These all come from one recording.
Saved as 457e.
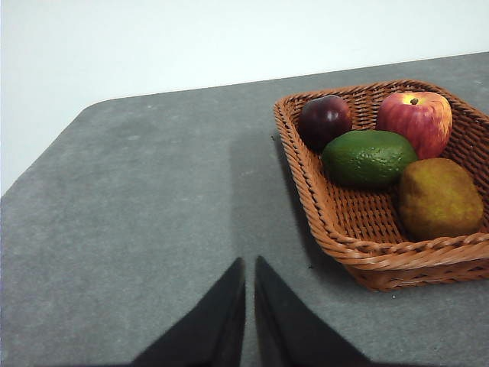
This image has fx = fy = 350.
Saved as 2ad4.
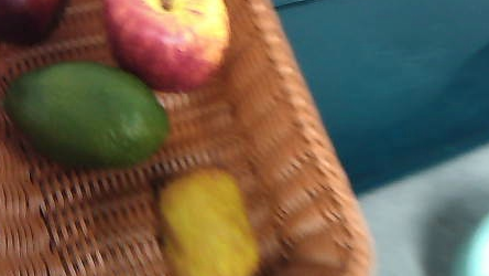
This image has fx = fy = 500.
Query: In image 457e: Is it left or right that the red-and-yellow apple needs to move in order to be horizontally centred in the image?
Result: left
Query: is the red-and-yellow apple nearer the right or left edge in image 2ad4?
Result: left
